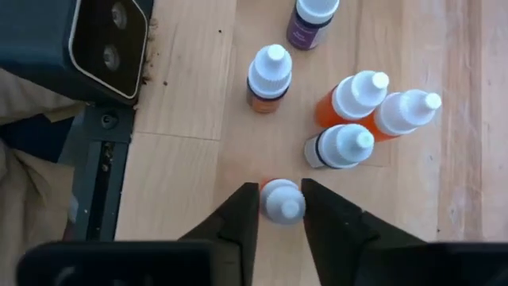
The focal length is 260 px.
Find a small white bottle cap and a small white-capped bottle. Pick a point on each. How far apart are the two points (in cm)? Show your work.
Small white bottle cap: at (271, 67), depth: about 9.5 cm
Small white-capped bottle: at (341, 147), depth: about 9.2 cm
Offset in the image plane: about 3.8 cm
Depth offset = 9.5 - 9.2 = 0.3 cm
Distance = sqrt(offset in the image plane^2 + depth offset^2) = sqrt(3.8^2 + 0.3^2) = 3.8 cm
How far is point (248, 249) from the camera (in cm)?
7.4
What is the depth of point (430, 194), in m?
0.130
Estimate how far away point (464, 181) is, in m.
0.132
